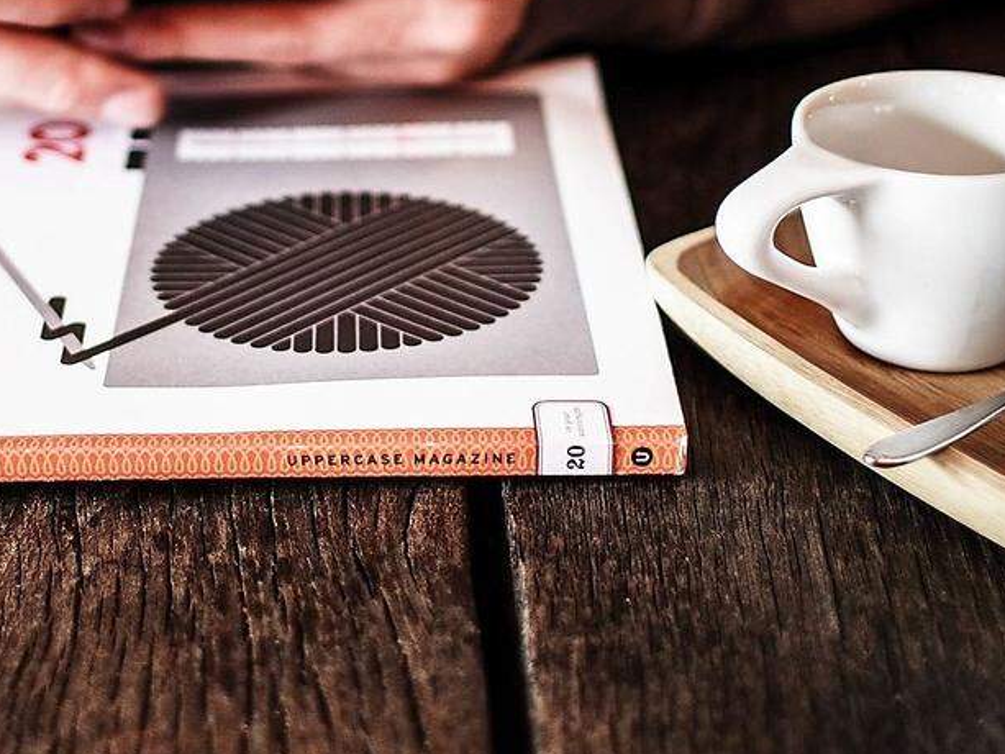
distance camera the white ceramic mug at (900,213)
No need to be exact. Write numbers in words.

Forty centimetres.

Looking at this photo, what's the depth of the metal spoon? No need to be exact. Write numbers in words.

Forty centimetres.

Which is the closer of the two, the spot at (958,502) or the spot at (333,87)?

The spot at (958,502).

Camera-to-spot at (386,404) range? No need to be exact. Write numbers in words.

Forty-two centimetres.

